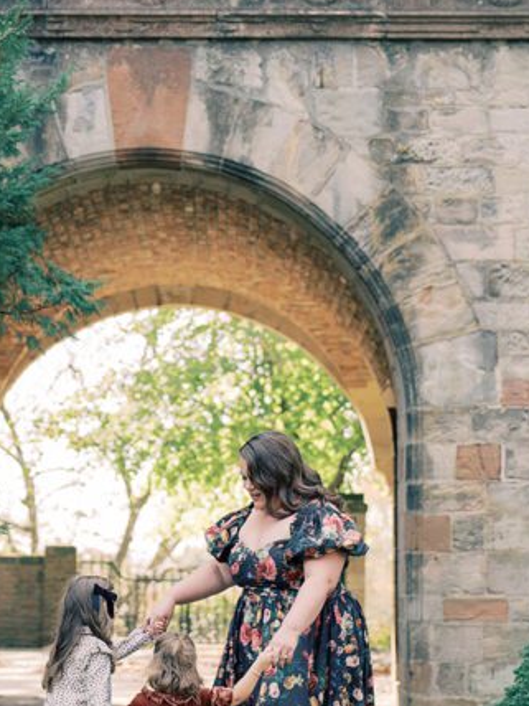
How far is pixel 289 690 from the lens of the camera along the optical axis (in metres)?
7.47

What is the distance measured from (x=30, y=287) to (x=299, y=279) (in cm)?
772

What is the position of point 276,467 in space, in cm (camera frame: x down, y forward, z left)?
(41, 742, -4)

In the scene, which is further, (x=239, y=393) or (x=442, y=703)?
(x=239, y=393)

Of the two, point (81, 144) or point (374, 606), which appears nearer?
point (81, 144)

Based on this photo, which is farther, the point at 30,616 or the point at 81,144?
the point at 30,616

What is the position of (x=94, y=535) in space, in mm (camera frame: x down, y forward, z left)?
(3712, 41928, 3473)

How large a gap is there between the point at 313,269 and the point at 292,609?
9.98 meters

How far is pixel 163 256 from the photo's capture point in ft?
60.7

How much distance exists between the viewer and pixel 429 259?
1315cm

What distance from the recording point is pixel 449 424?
42.8 ft

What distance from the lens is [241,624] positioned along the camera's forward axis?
764 cm

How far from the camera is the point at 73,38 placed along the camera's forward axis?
1302 centimetres

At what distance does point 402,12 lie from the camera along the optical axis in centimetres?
1305

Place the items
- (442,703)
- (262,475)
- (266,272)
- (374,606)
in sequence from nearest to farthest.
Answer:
(262,475) < (442,703) < (266,272) < (374,606)

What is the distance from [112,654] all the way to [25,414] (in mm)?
27075

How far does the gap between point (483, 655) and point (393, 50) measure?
12.7ft

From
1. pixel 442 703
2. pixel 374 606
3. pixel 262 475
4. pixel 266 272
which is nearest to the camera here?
pixel 262 475

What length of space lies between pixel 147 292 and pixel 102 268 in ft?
4.96

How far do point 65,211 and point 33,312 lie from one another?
18.1 ft

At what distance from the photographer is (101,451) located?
105ft

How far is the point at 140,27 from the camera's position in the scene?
42.7 ft

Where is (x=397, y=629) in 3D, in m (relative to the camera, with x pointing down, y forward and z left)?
(1.87, 14.09, -0.90)
